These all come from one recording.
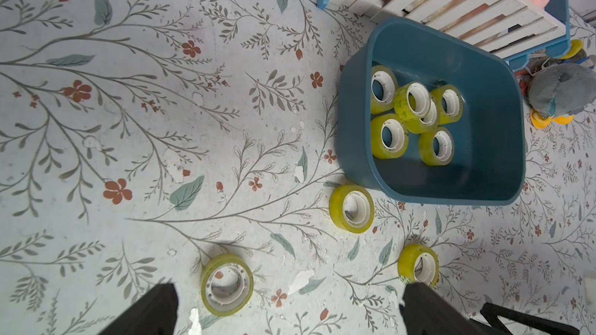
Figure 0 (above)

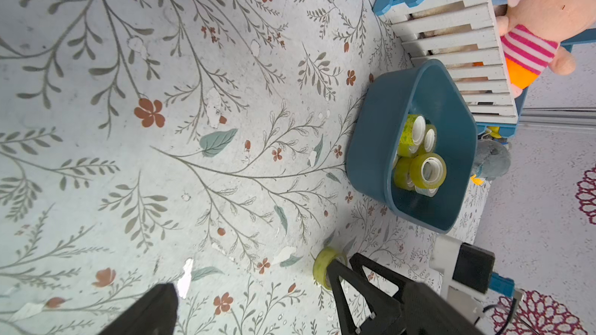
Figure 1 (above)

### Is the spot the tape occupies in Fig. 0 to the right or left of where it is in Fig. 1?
left

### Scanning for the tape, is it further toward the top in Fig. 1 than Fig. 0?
yes

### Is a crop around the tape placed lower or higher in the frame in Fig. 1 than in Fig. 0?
higher

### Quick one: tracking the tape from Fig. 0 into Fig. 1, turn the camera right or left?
right

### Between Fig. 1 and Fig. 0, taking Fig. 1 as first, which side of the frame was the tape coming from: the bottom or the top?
the top

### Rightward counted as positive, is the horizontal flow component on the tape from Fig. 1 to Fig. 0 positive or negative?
negative

